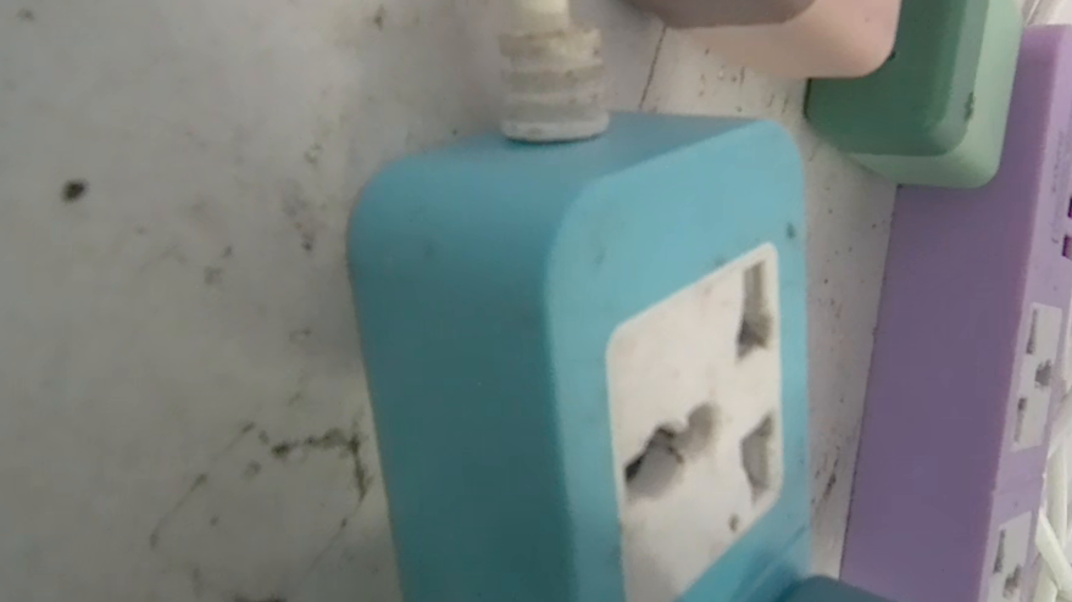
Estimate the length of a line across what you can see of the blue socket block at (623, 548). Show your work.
Real size ~ 5.7 cm
Edges: (397, 555), (807, 543)
Size in the image = sqrt((807 - 397)**2 + (555 - 543)**2) = 410 px
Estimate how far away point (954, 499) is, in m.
0.19
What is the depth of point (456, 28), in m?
0.10
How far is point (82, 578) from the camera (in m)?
0.08
